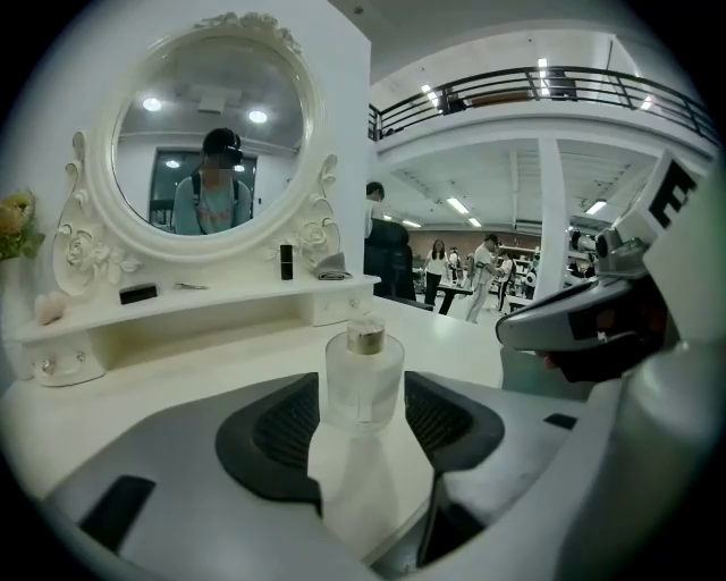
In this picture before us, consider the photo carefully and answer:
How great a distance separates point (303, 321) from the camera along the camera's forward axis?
1.184 ft

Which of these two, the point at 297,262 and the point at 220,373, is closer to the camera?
the point at 220,373

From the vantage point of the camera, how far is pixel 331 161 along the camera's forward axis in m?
0.386

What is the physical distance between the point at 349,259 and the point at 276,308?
0.911 ft

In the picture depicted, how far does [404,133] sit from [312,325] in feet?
10.300

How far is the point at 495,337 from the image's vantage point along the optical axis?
1.039 ft

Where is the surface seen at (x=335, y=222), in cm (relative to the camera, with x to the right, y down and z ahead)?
(-7.3, -18.0, 43.8)

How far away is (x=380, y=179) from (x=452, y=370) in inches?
149.70

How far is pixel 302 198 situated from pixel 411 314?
0.398m

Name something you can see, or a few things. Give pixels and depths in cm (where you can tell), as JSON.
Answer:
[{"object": "container", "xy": [363, 376], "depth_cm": 11.2}, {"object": "oval mirror", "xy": [210, 149]}]

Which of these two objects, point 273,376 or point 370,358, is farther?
point 273,376

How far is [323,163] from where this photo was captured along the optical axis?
0.372m

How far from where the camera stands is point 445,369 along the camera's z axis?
22.4 cm

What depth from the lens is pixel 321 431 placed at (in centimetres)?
12.7

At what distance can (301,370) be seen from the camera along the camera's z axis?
21.1 cm

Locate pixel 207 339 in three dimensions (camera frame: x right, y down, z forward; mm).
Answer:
(-285, 91, 244)

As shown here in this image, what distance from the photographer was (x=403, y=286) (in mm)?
1153

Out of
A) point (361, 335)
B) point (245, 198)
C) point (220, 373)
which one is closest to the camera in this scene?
point (361, 335)
